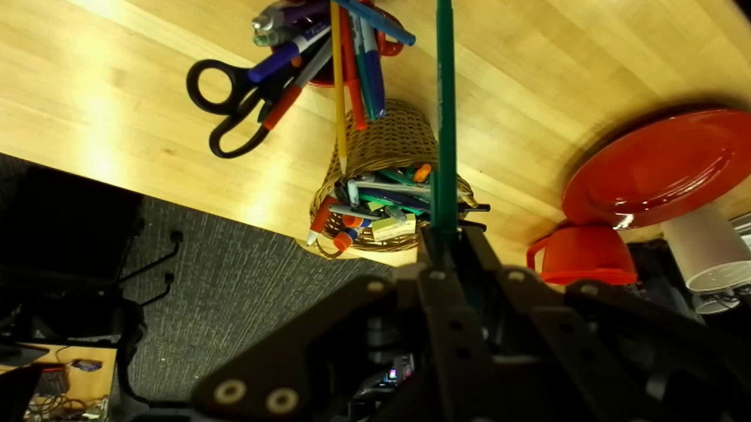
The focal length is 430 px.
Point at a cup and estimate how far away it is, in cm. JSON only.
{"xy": [710, 249], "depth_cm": 66.4}
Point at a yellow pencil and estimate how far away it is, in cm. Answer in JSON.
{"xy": [342, 160], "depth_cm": 34.8}
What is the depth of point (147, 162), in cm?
54.5
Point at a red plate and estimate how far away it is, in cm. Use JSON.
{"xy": [676, 163], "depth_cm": 61.4}
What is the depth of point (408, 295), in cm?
12.4
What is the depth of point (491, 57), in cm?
45.3
